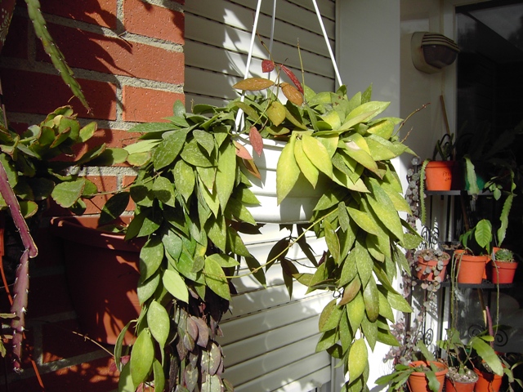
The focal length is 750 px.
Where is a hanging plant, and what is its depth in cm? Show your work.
Pixel: (218, 215)
Endpoints: (115, 349), (400, 119)
Apparent span = √((400 − 115)² + (349 − 119)²) = 366 px
Physical span ≈ 47.1 cm
Depth = focal length × physical span ÷ apparent span = 750 × 47.1 ÷ 366 = 96.5 cm
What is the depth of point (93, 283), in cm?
103.7
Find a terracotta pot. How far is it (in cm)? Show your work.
Pixel: (99, 277)
Endpoints: (81, 216), (127, 342)
Apparent span = √((127 − 81)² + (342 − 216)²) = 134 px
Physical span ≈ 18.5 cm
Depth = focal length × physical span ÷ apparent span = 750 × 18.5 ÷ 134 = 103.5 cm
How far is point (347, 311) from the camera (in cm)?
99.8
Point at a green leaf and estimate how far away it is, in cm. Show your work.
Pixel: (287, 170)
Endpoints: (279, 204), (292, 133)
Apparent span = √((292 − 279)² + (204 − 133)²) = 72 px
Physical span ≈ 9.0 cm
Depth = focal length × physical span ÷ apparent span = 750 × 9.0 ÷ 72 = 93.8 cm
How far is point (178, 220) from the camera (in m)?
0.940
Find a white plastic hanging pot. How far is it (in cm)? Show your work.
Pixel: (268, 189)
Endpoints: (244, 135), (301, 222)
Apparent span = √((301 − 244)² + (222 − 135)²) = 104 px
Physical span ≈ 13.5 cm
Depth = focal length × physical span ÷ apparent span = 750 × 13.5 ÷ 104 = 97.4 cm
